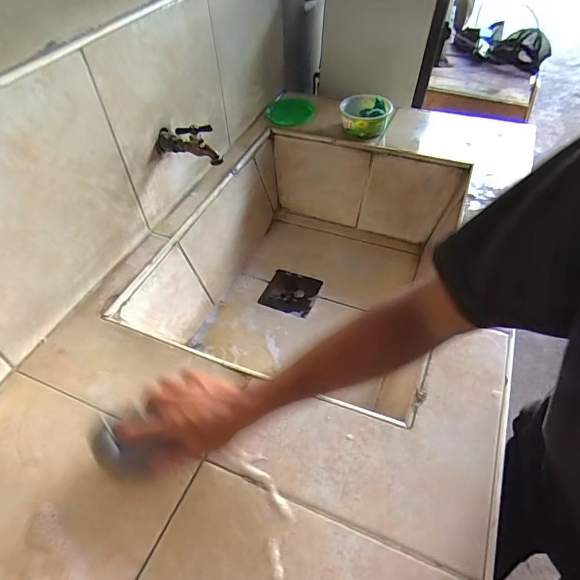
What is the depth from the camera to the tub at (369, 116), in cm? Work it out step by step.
Opposite edges: (339, 111), (393, 111)
Physical size across the view ≈ 12.1 cm
Apparent size = 393 − 339 = 54 px
Focal length ≈ 410 px
Depth = focal length × physical size / apparent size = 410 × 12.1 / 54 = 91.9 cm
